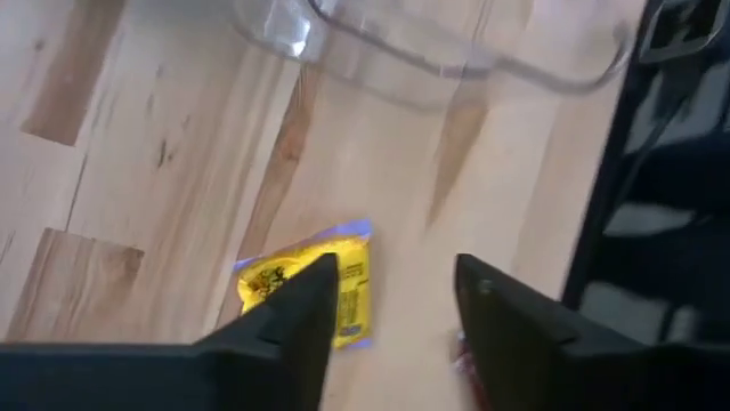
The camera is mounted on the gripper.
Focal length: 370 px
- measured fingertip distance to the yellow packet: 11 centimetres
